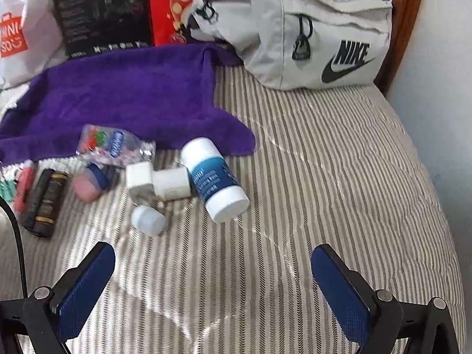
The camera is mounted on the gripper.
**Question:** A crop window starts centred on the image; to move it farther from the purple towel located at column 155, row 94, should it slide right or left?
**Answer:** right

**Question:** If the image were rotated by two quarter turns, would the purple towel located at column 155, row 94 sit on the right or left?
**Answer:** right

